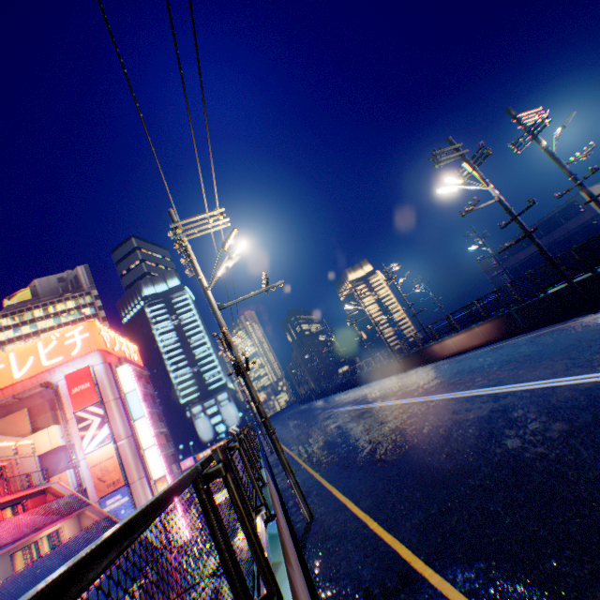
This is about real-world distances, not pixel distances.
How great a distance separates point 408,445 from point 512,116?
16.2 metres

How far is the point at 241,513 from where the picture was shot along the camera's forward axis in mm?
2234

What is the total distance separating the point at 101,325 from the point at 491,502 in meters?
44.5

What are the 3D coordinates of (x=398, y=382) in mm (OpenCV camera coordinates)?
(7542, 6255, 22875)

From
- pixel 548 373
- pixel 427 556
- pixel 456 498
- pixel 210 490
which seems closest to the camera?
pixel 210 490

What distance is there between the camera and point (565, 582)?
287 cm

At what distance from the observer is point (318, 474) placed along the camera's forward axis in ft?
34.7

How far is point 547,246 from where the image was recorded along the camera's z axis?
124ft

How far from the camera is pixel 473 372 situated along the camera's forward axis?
42.7ft

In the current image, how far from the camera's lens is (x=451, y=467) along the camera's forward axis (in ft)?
20.1

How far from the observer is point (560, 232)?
35.9m

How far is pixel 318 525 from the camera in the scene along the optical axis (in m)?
6.79

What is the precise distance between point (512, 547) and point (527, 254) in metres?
47.2

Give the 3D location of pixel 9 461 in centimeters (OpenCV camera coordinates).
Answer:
(-2380, 1327, 2461)

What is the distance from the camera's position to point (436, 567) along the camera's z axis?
386 cm

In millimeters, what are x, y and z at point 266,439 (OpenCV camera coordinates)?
(-2467, 10318, 22234)

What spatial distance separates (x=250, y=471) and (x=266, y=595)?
2.43 m

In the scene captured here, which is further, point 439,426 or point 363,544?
point 439,426

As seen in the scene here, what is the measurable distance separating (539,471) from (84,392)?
4013 centimetres

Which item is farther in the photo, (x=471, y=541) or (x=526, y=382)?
(x=526, y=382)

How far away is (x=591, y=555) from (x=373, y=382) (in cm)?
3126

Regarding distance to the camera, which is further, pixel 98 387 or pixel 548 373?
pixel 98 387

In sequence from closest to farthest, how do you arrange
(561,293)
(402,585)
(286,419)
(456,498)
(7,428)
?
(402,585) → (456,498) → (561,293) → (7,428) → (286,419)
